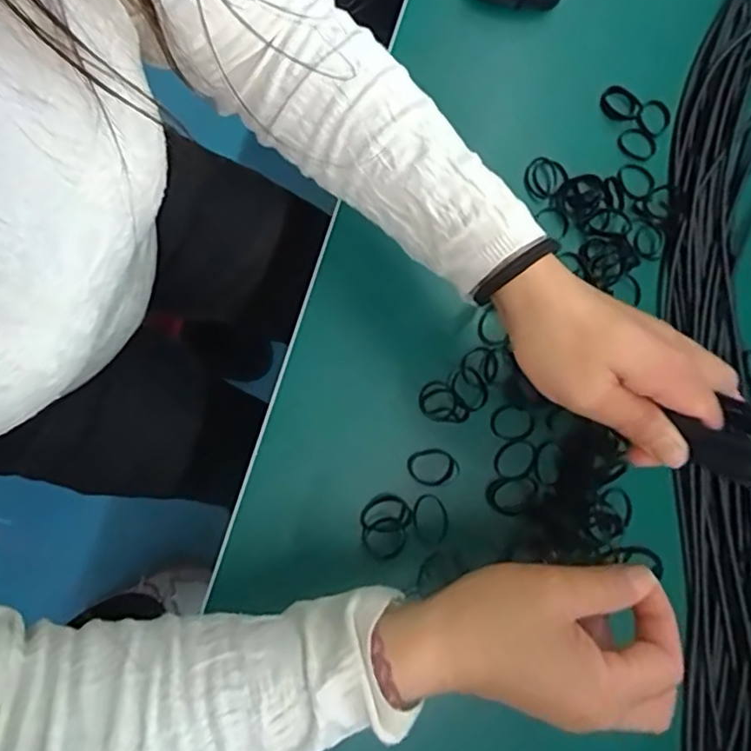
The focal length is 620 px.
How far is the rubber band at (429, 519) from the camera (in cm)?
38.6
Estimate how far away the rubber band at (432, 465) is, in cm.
39.5
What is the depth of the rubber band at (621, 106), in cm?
46.3
